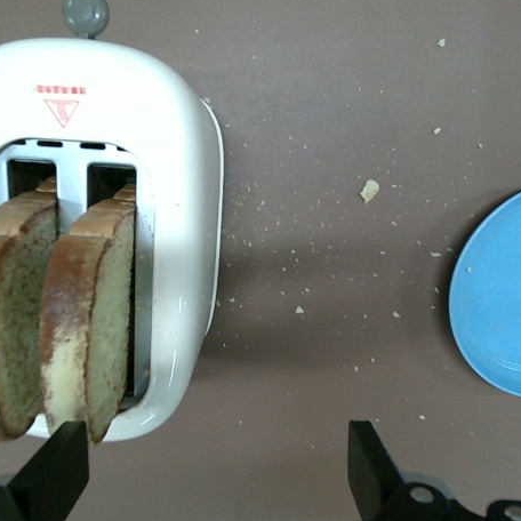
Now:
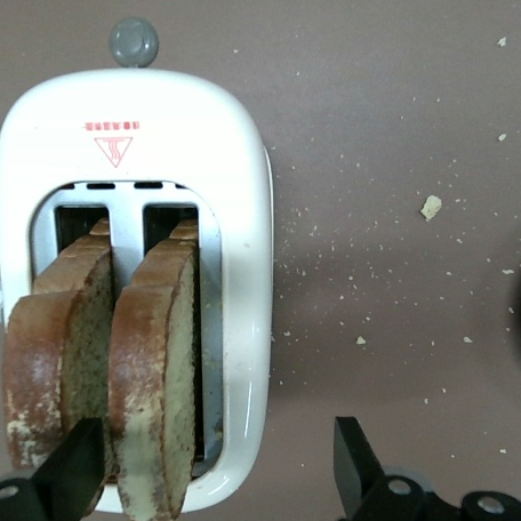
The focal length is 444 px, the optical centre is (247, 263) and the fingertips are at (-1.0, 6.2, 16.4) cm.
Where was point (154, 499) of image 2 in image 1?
[76, 420]
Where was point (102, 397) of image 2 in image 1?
[35, 336]
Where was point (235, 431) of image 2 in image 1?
[162, 370]
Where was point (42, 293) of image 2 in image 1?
out of view
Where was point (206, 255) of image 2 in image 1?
[142, 213]
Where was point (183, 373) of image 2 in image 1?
[115, 320]
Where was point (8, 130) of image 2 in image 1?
out of view
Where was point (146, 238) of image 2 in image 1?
[90, 194]
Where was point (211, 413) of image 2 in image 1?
[141, 354]
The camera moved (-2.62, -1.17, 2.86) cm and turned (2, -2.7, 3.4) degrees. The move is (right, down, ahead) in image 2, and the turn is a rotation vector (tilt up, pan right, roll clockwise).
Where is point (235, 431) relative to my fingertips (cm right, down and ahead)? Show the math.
Same point in image 1: (162, 370)
Lens distortion: small
With the camera's turn undone = (162, 370) rotated by (-2, 2.7, -3.4) degrees = (190, 390)
Shift in x = 190 − 235 = -45 px
Pixels from centre = 190 − 247 = -57 px
Depth = (focal length × move right − pixels from centre × move ahead) / shift = (444 × (-2.62) − (-57) × 2.86) / (-45) = (-1163.28 − (-163.02)) / (-45) = -1000.26 / (-45) = 22.2 cm
Right of the camera = (x − centre x) × depth / focal length = (235 − 247) × 22.2 / 444 = -0.6 cm
Down from the camera = (y − centre y) × depth / focal length = (431 − 263) × 22.2 / 444 = 8.4 cm
Offset = (right, down, depth) − fingertips = (-0.6, 8.4, 22.2) − (-1.0, 6.2, 16.4) = (0.4, 2.2, 5.8) cm
Between the fingers? no
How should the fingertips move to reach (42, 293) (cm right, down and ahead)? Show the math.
Same point in image 1: out of view, so can't triangulate
Depth by eye ≈ 16.3 cm
Right of the camera = (x − centre x) × depth / focal length = (42 − 247) × 16.3 / 444 = -7.5 cm
Down from the camera = (y − centre y) × depth / focal length = (293 − 263) × 16.3 / 444 = 1.1 cm
Offset = (right, down, depth) − fingertips = (-7.5, 1.1, 16.3) − (-1.0, 6.2, 16.4) = (-6.5, -5.1, -0.1) cm
Between the fingers? no
